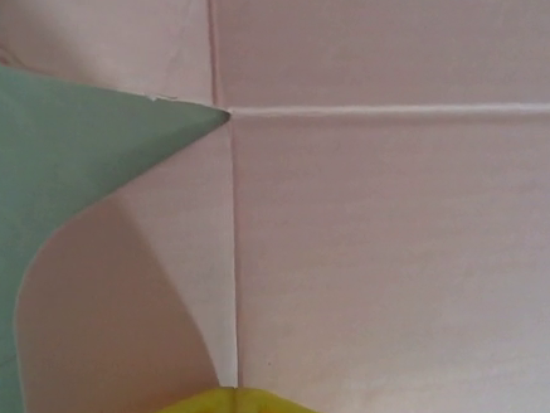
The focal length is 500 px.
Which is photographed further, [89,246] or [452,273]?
[452,273]

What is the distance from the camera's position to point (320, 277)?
9.5 centimetres

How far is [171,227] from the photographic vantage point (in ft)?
0.278

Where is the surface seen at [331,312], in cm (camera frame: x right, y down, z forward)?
(1.1, 2.1, 9.7)

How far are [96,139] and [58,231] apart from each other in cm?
1.7

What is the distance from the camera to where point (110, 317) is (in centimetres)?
8.3

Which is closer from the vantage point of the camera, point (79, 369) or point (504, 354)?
point (79, 369)

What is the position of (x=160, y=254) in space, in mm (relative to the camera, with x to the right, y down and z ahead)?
(-20, 8, 85)

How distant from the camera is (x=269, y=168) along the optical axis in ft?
0.291

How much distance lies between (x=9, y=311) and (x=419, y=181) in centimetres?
7.9

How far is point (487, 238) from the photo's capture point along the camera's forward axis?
0.105m

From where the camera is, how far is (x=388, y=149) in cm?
9.5

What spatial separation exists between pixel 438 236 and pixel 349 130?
2.9cm

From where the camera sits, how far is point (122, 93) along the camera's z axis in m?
0.081

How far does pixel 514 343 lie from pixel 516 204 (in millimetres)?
31

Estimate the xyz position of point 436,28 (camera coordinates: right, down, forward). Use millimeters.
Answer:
(29, -32, 94)

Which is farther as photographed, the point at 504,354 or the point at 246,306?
the point at 504,354

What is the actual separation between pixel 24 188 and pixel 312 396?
0.067 metres

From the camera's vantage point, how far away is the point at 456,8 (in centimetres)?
9.5

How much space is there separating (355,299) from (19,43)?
0.075m

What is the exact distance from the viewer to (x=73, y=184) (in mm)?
81
